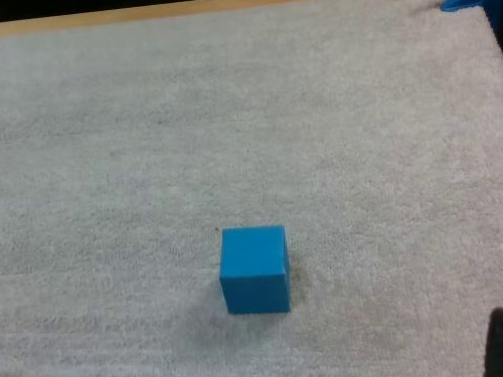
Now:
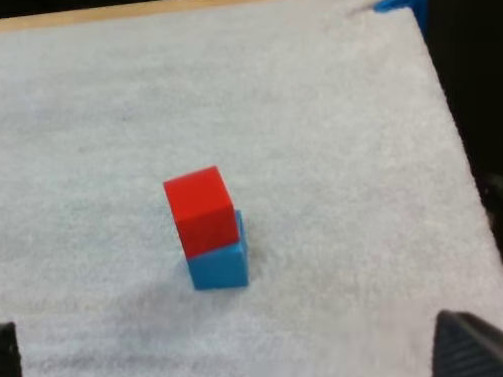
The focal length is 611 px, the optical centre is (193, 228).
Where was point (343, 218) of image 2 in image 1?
[402, 238]
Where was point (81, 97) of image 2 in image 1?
[117, 98]
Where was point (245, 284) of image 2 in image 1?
[286, 309]
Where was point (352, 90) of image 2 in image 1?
[415, 95]
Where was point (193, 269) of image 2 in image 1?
[227, 292]
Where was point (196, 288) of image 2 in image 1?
[230, 311]
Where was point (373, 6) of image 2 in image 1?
[440, 4]
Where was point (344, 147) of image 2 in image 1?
[405, 157]
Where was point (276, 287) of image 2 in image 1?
[322, 314]
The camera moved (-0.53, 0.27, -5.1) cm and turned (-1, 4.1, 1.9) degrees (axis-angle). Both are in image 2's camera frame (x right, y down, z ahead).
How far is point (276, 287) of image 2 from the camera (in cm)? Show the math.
Same point in image 1: (322, 314)
Lens distortion: small
With the camera's turn undone = (322, 314) rotated by (1, -4.1, -1.9) degrees = (279, 299)
Disparity in y = 299 − 287 = 12 px
Pixels from centre = 299 − 228 = 71 px
Depth = (focal length × move down − pixels from centre × move ahead) ÷ disparity = (611 × 0.27 − 71 × (-5.1)) ÷ 12 = (164.97 − (-362.1)) ÷ 12 = 527.07 ÷ 12 = 43.9 cm
